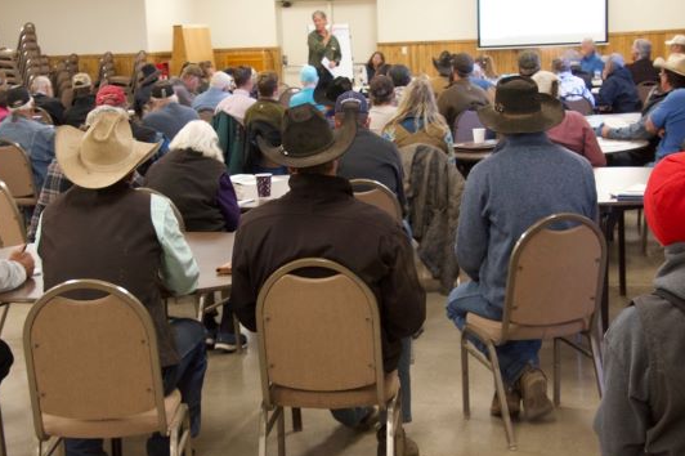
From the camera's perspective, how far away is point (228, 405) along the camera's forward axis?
4.41 meters

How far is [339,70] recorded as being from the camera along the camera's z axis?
55.1 feet

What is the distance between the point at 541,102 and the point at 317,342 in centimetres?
141

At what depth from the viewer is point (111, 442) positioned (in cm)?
360

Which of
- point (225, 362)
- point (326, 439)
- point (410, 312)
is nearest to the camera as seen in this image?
point (410, 312)

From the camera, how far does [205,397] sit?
4.53 meters

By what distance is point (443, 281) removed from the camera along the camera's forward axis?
5.50m

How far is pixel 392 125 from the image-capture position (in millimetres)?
5720

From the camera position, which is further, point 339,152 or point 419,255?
point 419,255

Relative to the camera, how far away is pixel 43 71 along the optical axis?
51.0 feet

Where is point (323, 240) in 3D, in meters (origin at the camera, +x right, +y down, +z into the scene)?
(-0.06, 0.04, 3.06)

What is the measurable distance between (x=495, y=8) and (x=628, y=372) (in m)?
15.5

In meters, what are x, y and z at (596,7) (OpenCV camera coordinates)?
(4.14, -3.60, 16.33)

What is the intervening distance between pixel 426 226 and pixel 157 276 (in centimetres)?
237

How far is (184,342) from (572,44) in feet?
46.5

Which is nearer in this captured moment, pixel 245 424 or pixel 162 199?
pixel 162 199

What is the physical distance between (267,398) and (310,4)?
49.8 ft

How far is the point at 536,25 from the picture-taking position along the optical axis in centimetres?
1654

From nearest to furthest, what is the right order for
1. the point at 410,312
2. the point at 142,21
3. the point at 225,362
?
the point at 410,312 → the point at 225,362 → the point at 142,21

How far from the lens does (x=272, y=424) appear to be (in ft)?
10.9

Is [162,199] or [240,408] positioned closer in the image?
[162,199]

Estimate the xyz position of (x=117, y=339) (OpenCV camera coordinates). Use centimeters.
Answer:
(-66, 32, 292)

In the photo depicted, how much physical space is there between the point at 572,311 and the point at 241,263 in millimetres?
1294
